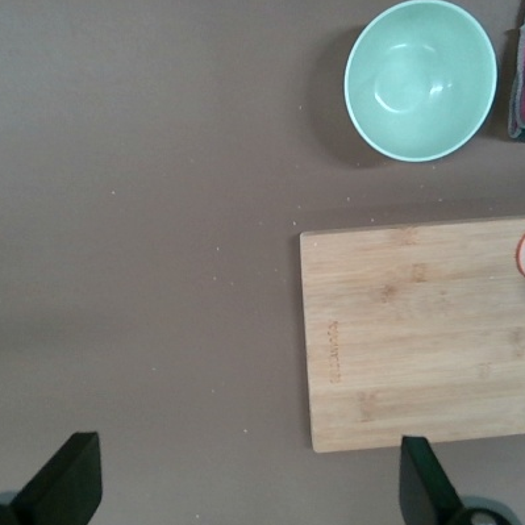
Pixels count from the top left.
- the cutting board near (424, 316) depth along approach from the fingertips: 330 mm
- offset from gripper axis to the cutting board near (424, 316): right: 146 mm, down: 31 mm
